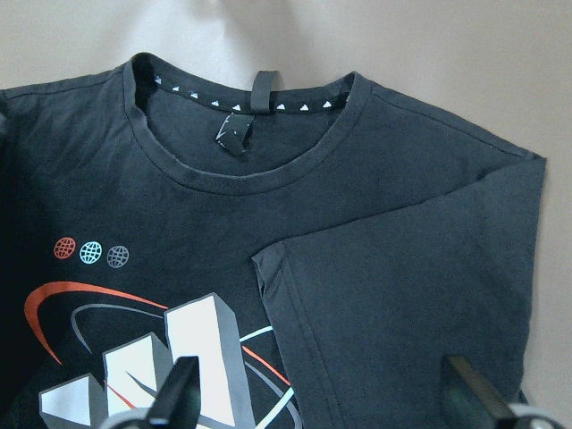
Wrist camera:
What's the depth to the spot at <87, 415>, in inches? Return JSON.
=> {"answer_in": 10.8}
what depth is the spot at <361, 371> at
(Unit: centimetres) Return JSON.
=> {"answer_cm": 26.4}
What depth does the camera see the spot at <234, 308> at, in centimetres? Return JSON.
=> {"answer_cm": 29.5}
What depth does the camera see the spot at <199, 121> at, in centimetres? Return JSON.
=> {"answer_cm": 35.6}
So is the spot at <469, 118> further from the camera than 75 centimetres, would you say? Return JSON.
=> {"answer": false}
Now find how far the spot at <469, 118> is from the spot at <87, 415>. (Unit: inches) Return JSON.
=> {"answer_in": 14.0}
